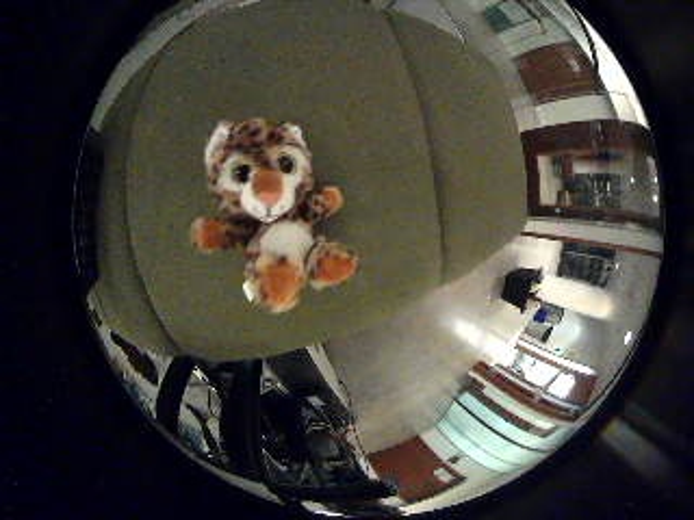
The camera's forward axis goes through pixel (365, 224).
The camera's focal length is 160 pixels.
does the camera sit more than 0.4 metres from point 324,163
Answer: No
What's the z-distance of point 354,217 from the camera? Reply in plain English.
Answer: It's 0.217 metres away.
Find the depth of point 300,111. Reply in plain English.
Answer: Its depth is about 0.176 metres.
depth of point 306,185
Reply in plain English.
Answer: I'd estimate 0.138 metres.
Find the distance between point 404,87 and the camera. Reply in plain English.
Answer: It's 0.231 metres away.
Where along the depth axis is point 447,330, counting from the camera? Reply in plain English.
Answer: Looks like 1.046 metres.
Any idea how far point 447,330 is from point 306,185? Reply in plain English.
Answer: Roughly 1.442 metres.
